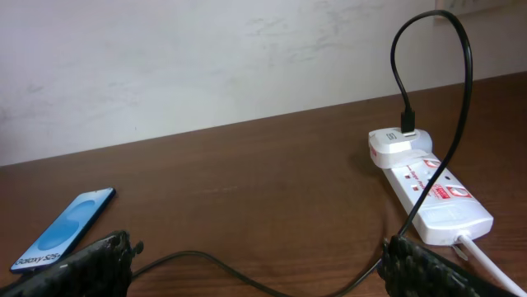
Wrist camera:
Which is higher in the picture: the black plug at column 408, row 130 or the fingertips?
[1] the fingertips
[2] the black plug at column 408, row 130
2

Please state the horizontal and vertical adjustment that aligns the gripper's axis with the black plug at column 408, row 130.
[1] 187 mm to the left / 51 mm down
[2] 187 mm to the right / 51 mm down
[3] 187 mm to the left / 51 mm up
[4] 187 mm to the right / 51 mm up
2

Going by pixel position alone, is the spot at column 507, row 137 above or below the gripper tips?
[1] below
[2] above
2

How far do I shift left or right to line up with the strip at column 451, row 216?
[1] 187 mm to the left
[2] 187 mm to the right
2

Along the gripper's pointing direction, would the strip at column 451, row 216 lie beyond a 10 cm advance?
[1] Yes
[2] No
1

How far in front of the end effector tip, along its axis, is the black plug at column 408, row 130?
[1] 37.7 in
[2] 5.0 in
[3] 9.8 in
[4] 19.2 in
3

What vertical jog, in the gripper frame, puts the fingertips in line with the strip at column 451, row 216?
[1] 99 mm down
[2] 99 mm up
1

